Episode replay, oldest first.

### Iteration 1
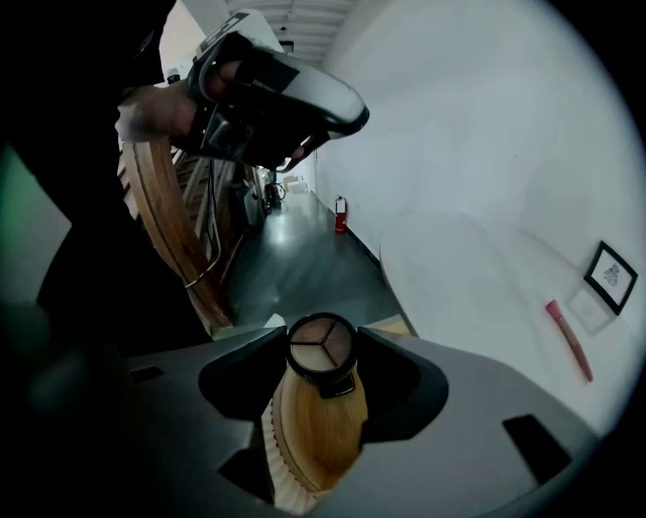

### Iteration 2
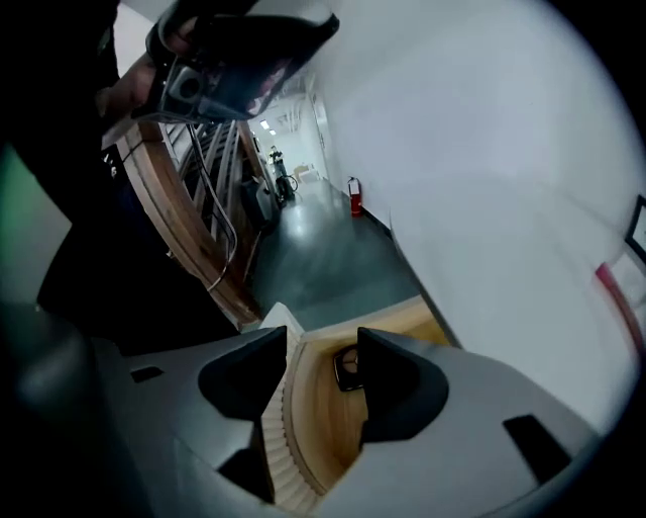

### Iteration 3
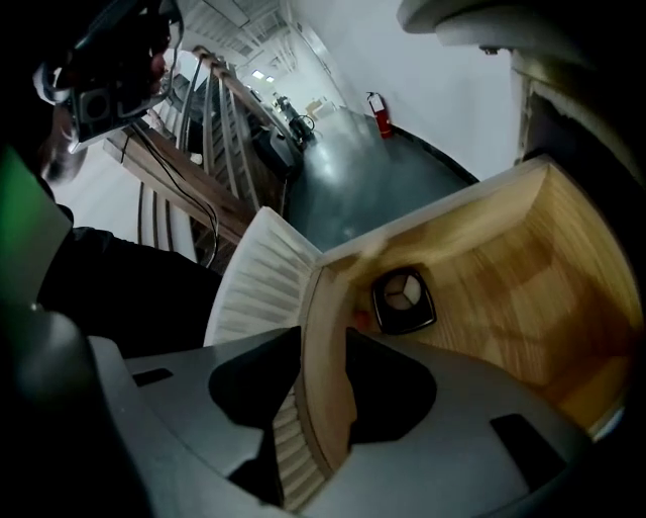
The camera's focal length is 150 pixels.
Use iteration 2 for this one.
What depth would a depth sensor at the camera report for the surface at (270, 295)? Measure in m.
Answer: 1.13 metres.
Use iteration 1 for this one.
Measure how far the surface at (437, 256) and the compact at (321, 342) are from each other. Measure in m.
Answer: 0.20 metres.
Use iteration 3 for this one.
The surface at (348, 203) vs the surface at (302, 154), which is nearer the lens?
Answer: The surface at (348, 203).
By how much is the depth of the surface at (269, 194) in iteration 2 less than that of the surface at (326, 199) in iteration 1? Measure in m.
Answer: 0.66 metres.
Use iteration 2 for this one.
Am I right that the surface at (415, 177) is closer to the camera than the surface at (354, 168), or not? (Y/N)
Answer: Y.
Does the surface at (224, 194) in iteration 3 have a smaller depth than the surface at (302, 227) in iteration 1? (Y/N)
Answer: Y.
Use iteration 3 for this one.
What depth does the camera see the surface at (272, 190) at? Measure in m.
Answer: 1.39 metres.
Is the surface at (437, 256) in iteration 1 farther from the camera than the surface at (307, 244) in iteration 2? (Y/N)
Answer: N.
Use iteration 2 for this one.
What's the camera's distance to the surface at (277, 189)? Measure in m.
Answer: 3.16 metres.
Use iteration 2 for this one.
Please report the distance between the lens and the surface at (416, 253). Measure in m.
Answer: 0.11 metres.
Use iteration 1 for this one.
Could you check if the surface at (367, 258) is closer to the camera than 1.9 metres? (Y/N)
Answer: Y.
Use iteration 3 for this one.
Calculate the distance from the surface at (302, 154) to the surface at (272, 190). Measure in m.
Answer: 1.23 metres.
